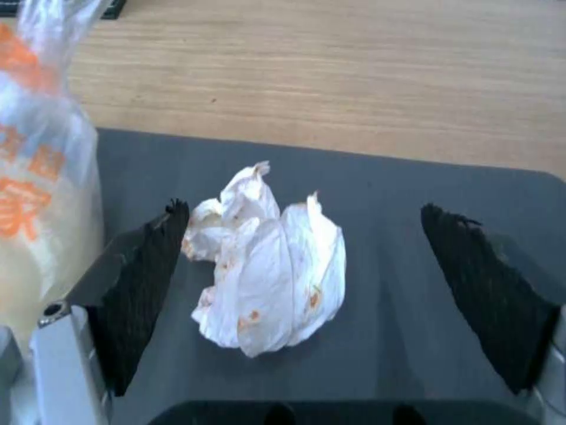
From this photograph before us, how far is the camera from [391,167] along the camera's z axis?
0.18m

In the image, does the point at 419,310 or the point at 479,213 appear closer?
the point at 419,310

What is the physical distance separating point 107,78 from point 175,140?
3.36 inches

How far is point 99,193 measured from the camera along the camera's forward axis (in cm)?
13.1

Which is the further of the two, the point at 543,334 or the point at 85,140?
the point at 85,140

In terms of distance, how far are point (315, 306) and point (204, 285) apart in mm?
54

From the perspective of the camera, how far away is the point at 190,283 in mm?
130

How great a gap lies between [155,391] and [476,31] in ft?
1.25

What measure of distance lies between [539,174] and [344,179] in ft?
0.44

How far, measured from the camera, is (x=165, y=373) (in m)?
0.11

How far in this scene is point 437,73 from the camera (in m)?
0.25

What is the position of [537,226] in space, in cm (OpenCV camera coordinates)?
(14.7, 0.6, 16.5)

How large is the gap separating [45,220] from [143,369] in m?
0.05

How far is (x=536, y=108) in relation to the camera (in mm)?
234

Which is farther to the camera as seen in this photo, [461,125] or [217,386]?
[461,125]

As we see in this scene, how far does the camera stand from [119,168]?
6.48 inches

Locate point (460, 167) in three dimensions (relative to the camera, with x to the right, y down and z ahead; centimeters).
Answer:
(11.6, -2.2, 18.7)

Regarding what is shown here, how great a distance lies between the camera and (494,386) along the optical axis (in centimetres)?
11.7

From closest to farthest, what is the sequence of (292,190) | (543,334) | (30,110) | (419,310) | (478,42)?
(543,334) → (30,110) → (419,310) → (292,190) → (478,42)

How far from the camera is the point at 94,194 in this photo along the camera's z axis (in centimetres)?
12.4

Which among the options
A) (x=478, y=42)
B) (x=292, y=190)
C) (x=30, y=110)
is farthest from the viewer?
(x=478, y=42)

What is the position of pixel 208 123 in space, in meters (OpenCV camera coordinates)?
(-0.052, -0.046, 0.196)

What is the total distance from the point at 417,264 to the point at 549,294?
0.07 m
